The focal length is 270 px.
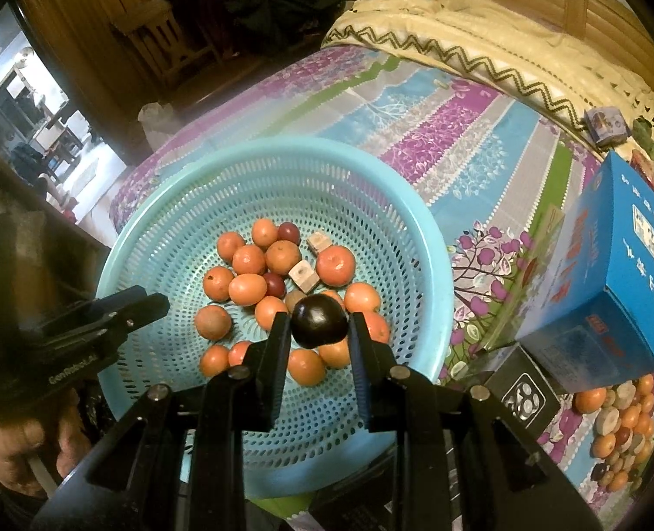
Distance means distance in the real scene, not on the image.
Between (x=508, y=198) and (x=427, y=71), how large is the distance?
1.351 ft

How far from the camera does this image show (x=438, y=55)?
1.582 feet

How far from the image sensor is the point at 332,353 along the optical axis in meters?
0.243

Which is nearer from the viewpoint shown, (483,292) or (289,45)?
(483,292)

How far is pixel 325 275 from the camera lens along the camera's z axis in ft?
0.928

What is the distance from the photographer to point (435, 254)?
187 mm

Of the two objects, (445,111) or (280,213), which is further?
(445,111)

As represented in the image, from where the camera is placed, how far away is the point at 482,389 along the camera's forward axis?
68mm

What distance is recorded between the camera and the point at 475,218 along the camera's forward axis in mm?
309

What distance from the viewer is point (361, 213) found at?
0.278m

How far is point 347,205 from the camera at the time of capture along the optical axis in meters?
0.289

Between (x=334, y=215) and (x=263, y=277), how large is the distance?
4.32 inches

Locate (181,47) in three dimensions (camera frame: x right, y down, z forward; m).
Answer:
(-0.680, -1.036, 0.804)

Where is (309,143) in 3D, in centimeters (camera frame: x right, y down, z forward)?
(-1.8, -13.2, 26.8)

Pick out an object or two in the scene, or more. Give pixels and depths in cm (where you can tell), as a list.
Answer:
- pale cut cubes [304,275]: 28.0 cm
- blue box [602,286]
- striped bedspread [450,125]: 39.9 cm
- dark plum [320,322]: 11.1 cm

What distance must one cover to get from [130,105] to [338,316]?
1445 mm

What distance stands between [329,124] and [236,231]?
256 millimetres

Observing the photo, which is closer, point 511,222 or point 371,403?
point 371,403
